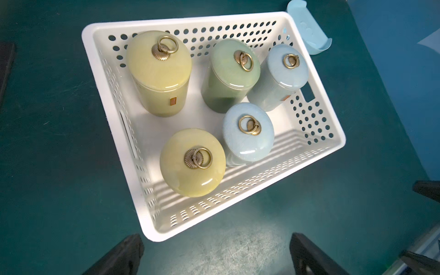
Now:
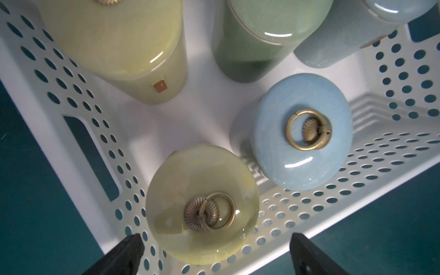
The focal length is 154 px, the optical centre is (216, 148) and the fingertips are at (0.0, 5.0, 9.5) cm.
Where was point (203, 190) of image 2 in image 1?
[195, 147]
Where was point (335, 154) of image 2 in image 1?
[264, 140]
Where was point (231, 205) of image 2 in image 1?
[210, 156]
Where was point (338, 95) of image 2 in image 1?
[264, 113]
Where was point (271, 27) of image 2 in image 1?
[233, 82]
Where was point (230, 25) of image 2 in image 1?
[212, 81]
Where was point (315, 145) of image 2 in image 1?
[253, 132]
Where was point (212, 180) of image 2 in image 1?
[200, 143]
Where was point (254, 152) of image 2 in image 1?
[223, 136]
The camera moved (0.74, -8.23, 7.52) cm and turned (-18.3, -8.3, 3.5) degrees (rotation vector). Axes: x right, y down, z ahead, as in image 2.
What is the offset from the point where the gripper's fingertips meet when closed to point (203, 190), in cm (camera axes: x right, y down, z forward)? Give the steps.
In image 1: (195, 147)
Lens distortion: small
Without the rotation = (195, 147) rotated by (18.3, 8.3, -3.5) degrees = (216, 97)
Disparity in y = 97 − 190 = -93 px
Pixels from centre = 97 − 148 = -51 px
Depth = (focal length × move down − pixels from centre × move ahead) ÷ disparity = (154 × (-8.23) − (-51) × 7.52) ÷ (-93) = (-1267.42 − (-383.52)) ÷ (-93) = -883.9 ÷ (-93) = 9.5 cm
Right of the camera ≈ -0.8 cm
Down from the camera ≈ 2.4 cm
Offset = (right, down, depth) − fingertips = (-0.8, 2.4, 9.5) − (0.0, 5.0, 9.5) = (-0.8, -2.6, 0.0) cm
Would the fingertips close on that exact spot? no
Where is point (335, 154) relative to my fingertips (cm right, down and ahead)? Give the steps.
In image 1: (264, 140)
Lens distortion: small
Without the rotation = (264, 140) rotated by (18.3, 8.3, -3.5) degrees = (293, 82)
Disparity in y = 82 − 154 = -72 px
Pixels from centre = 82 − 148 = -66 px
Depth = (focal length × move down − pixels from centre × move ahead) ÷ disparity = (154 × (-8.23) − (-66) × 7.52) ÷ (-72) = (-1267.42 − (-496.32)) ÷ (-72) = -771.1 ÷ (-72) = 10.7 cm
Right of the camera = (x − centre x) × depth ÷ focal length = (335 − 216) × 10.7 ÷ 154 = 8.3 cm
Down from the camera = (y − centre y) × depth ÷ focal length = (154 − 148) × 10.7 ÷ 154 = 0.4 cm
Offset = (right, down, depth) − fingertips = (8.3, 0.4, 10.7) − (0.0, 5.0, 9.5) = (8.3, -4.6, 1.2) cm
Would the fingertips close on that exact spot? no
